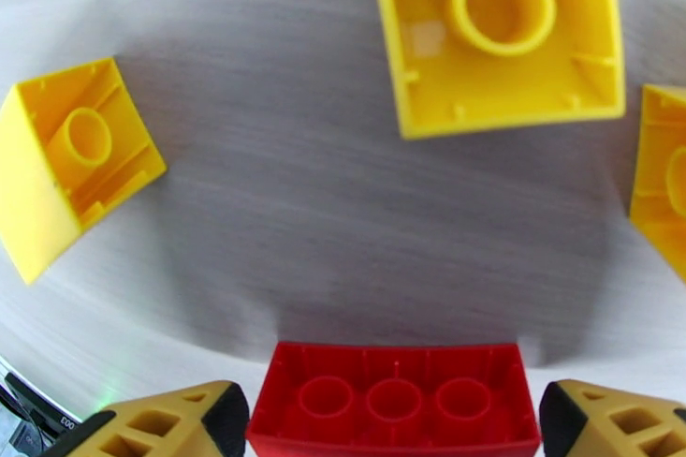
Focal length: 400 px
Input: Is the separation between the red lego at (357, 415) and the tool tip below 1 inch? Yes or no?
Output: yes
